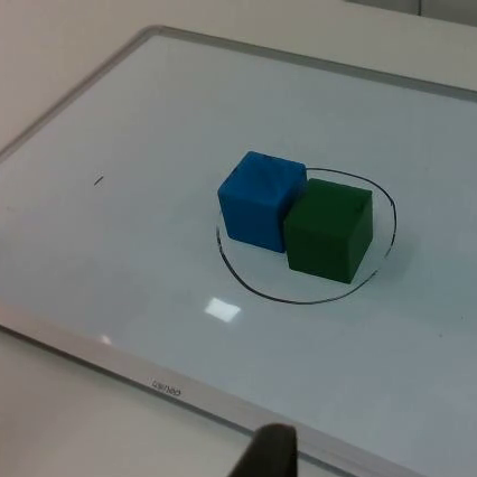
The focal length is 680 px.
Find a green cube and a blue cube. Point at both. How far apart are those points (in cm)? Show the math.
Green cube: pixel (328, 223), depth ≈ 46.9 cm
Blue cube: pixel (263, 185), depth ≈ 49.7 cm
Offset in the image plane ≈ 5.6 cm
Depth offset = 49.7 - 46.9 = 2.8 cm
Total distance = √(offset in the image plane² + depth offset²) = √(5.6² + 2.8²) = 6.3 cm
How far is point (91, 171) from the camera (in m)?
0.608
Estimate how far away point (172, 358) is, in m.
0.467
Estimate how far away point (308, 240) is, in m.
0.474
